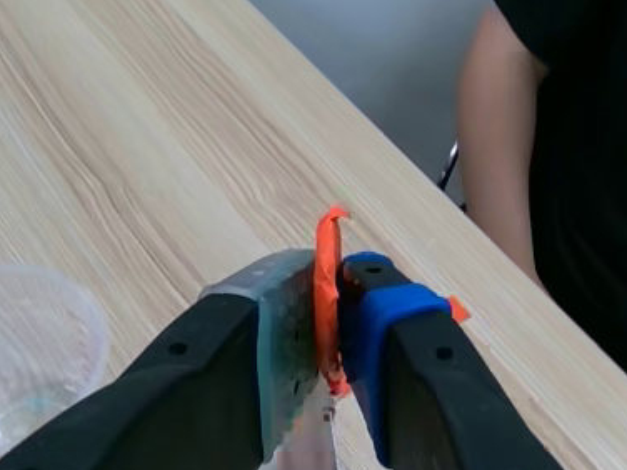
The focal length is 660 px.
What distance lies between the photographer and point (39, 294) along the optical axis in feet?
1.050

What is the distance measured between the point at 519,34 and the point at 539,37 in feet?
0.072

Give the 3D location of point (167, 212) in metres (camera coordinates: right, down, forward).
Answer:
(-0.098, -0.015, 0.461)

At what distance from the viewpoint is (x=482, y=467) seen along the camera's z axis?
0.212 ft

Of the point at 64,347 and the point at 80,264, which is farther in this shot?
the point at 80,264

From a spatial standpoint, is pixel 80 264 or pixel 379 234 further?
pixel 379 234

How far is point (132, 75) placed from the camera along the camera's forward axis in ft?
1.783

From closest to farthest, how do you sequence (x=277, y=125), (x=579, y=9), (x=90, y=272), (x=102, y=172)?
1. (x=90, y=272)
2. (x=102, y=172)
3. (x=277, y=125)
4. (x=579, y=9)

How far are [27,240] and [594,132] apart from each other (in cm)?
48.3

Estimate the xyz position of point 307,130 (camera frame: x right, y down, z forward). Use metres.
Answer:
(-0.004, -0.084, 0.535)

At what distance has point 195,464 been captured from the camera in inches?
3.41

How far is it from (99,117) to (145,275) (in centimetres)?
15.0

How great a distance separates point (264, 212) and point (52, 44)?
235 millimetres

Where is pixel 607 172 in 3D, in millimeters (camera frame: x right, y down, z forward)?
(273, -59, 582)

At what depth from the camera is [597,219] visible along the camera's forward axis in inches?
23.23

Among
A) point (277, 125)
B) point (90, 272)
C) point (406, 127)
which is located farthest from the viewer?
point (406, 127)

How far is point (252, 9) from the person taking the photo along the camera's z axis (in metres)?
0.632

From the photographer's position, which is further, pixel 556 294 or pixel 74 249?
pixel 556 294

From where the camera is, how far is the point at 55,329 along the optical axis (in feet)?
1.102

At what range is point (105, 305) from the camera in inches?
16.06

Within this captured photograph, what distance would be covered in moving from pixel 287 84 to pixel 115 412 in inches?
20.35

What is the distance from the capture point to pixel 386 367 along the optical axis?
0.333ft

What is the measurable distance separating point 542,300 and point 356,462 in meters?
0.188
